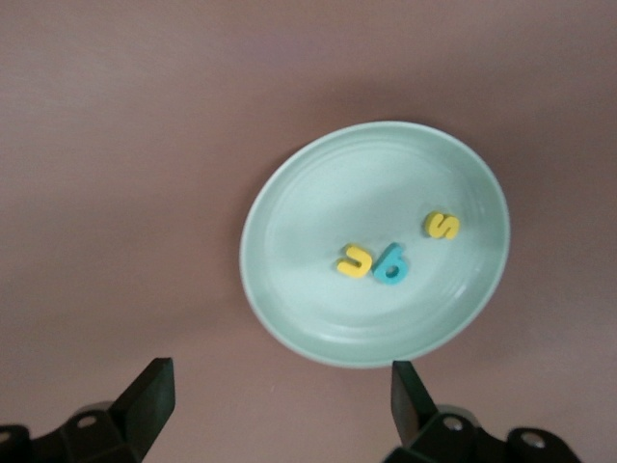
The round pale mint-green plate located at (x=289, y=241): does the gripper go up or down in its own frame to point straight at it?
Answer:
up
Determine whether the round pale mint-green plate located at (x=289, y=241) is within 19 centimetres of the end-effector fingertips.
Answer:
yes
